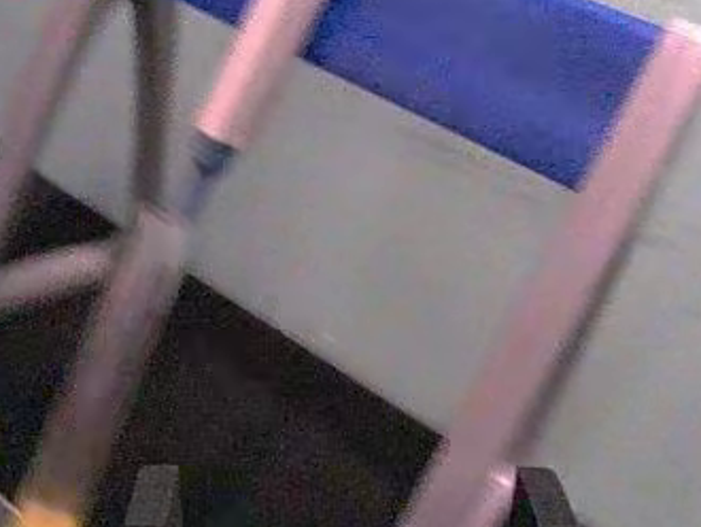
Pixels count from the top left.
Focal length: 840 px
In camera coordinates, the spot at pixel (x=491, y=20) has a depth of 33.2 cm.
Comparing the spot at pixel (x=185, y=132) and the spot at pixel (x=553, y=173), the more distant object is the spot at pixel (x=185, y=132).
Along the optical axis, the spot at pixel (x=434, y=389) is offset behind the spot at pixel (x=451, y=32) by 18.3 cm.
